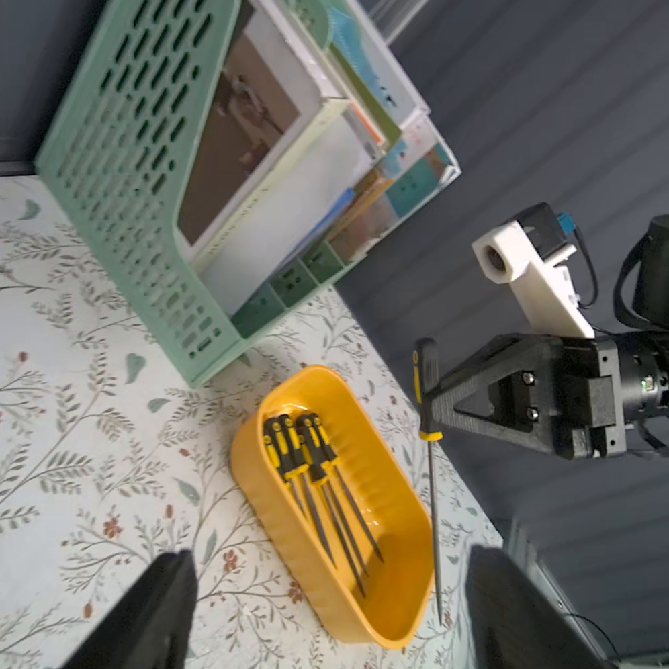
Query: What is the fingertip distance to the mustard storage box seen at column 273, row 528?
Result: Approximately 0.340 meters.
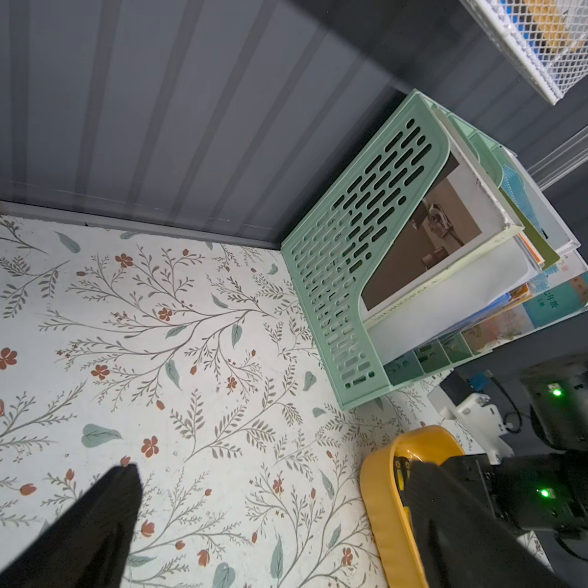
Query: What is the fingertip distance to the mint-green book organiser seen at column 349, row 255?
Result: Approximately 0.364 meters.
